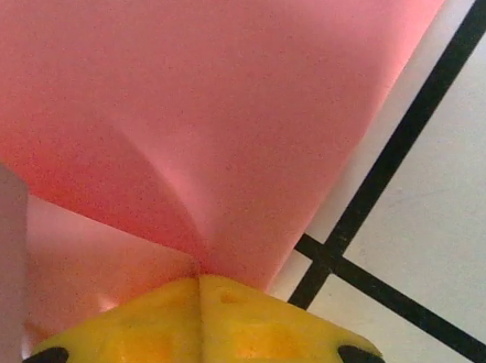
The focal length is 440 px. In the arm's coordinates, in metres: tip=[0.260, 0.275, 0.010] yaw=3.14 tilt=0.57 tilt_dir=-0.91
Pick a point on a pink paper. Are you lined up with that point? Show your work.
Pink paper: at (176, 48)
Going straight down, the gripper lands at: (201, 299)
Offset right in the image ≈ -0.003 m
Offset up in the image ≈ 0.054 m
Image right, in the arm's axes = (cos(yaw), sin(yaw)) = (cos(3.14), sin(3.14)) = (-1.000, 0.002)
Image up, in the arm's axes = (-sin(yaw), cos(yaw)) = (-0.002, -1.000)
Move = offset right · image right + offset up · image up = -0.003 · (-1.000, 0.002) + 0.054 · (-0.002, -1.000) = (0.003, -0.054) m
Goal = tip + move = (0.260, 0.275) + (0.003, -0.054) = (0.263, 0.221) m
Length of the move = √(0.003² + (-0.054)²) = 0.054 m
Lined up (within 0.02 m)? 0.054 ≥ 0.02, so no
